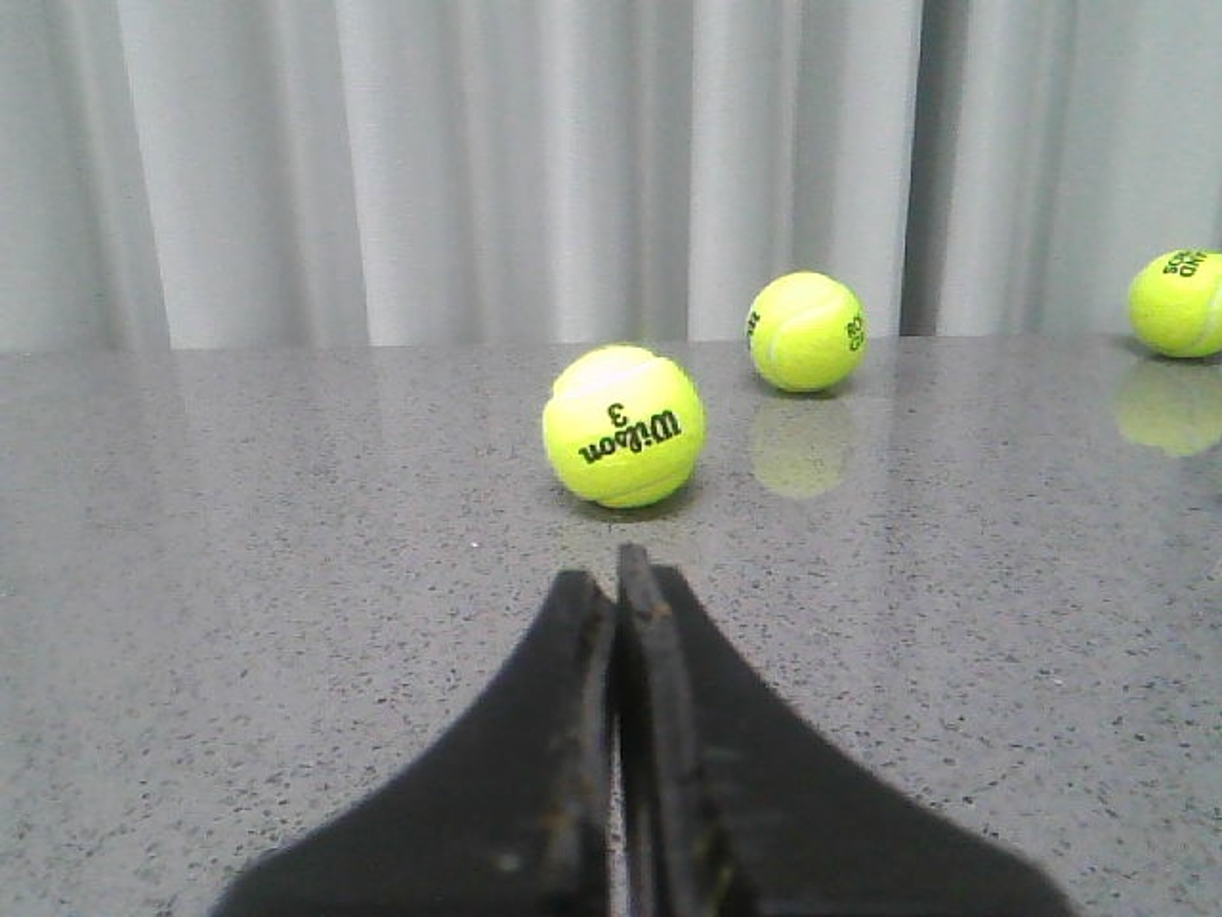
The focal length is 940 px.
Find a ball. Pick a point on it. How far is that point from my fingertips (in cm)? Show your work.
Where the fingertips would meet: pixel (608, 687), depth ≈ 11.6 cm
Ball: pixel (625, 411), depth ≈ 35.9 cm
Forward = object depth − fingertip depth = 35.9 − 11.6 = 24.3 cm
Right of the fingertips ≈ 0.5 cm
Down from the fingertips ≈ -3.6 cm
Total distance = √(forward² + right² + down²) = √(24.3² + 0.5² + (-3.6)²) = 24.6 cm
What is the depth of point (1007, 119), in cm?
60.6
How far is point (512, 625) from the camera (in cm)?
30.6
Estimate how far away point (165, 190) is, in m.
0.611
